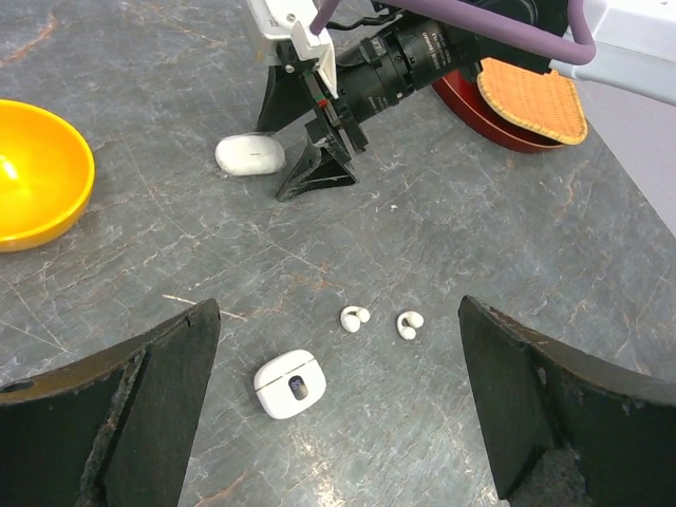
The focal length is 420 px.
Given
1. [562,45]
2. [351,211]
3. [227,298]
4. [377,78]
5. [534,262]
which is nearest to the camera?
[562,45]

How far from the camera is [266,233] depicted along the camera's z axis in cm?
38.9

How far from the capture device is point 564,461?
79 mm

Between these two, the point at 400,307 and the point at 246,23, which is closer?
the point at 246,23

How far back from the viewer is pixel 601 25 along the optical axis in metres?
0.252

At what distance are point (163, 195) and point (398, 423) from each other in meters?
0.288

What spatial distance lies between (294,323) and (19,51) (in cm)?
35.1

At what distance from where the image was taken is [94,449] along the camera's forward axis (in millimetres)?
75

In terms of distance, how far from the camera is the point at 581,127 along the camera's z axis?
2.092ft

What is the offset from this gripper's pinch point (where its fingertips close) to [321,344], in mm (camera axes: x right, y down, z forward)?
(-18, 60, 214)

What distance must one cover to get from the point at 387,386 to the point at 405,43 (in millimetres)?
284

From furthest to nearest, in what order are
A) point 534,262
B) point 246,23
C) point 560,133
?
point 560,133, point 534,262, point 246,23

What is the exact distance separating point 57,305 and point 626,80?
1.386 ft

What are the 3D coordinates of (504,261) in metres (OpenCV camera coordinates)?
(0.192, 0.008, 0.495)

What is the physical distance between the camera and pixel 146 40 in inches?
17.01

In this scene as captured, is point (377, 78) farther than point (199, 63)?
No

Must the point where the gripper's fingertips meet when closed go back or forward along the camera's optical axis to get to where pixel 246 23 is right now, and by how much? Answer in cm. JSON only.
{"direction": "forward", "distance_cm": 12.2}

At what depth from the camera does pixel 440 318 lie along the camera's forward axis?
42.4cm

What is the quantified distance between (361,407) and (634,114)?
699 mm

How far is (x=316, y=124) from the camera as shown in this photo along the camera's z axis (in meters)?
0.315

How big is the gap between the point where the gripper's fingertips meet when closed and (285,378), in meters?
0.188

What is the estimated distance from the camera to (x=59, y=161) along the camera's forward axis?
1.016ft

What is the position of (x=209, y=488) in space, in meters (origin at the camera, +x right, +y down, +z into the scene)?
(-0.094, 0.163, 0.287)

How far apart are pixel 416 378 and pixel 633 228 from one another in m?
0.483

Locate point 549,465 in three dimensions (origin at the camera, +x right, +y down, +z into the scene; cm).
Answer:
(4.2, 4.3, 8.4)

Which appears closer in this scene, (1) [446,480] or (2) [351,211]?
(1) [446,480]

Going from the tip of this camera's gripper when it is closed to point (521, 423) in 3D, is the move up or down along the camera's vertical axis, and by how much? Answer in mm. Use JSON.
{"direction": "down", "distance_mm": 21}
